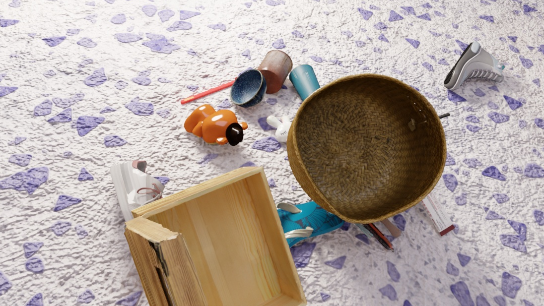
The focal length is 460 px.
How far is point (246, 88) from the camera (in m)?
1.24
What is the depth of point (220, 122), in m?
1.10
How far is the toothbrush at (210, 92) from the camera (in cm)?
130.0
